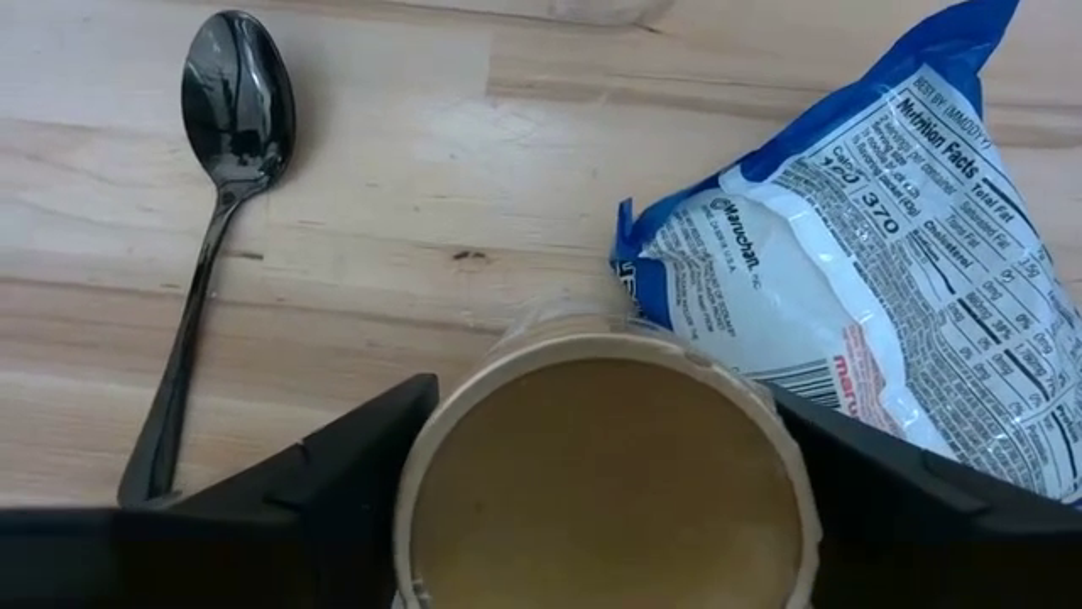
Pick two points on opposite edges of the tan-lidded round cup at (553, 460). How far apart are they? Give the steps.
True span ≈ 5.5 cm
Endpoints: (408, 460), (802, 460)
Span in the image = 802 - 408 = 394 px
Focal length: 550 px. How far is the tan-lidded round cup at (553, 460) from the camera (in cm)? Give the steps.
Distance = focal length * true span / span in the image = 550 * 5.5 / 394 = 7.7 cm
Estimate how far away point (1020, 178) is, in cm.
17.6
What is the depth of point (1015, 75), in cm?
17.3
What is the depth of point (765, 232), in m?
0.138
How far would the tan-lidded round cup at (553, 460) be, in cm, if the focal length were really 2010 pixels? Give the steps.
Distance = focal length * true span / span in the image = 2010 * 5.5 / 394 = 28.1 cm
